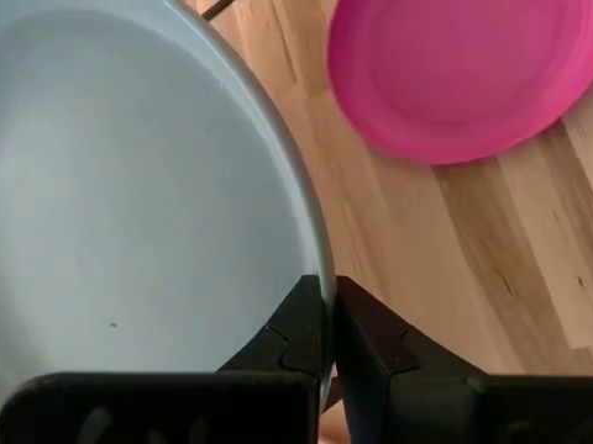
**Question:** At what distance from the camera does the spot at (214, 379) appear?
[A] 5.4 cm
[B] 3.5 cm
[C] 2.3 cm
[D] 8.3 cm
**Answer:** [B]

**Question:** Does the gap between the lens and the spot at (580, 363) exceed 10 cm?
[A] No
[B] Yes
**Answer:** [B]

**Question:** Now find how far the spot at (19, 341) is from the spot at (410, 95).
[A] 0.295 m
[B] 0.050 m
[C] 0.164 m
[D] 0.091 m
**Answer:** [A]

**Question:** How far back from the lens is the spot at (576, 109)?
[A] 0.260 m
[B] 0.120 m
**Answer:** [A]

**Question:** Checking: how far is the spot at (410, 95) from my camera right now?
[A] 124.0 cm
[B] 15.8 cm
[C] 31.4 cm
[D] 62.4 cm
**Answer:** [C]

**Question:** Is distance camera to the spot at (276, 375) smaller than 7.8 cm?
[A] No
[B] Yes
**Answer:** [B]

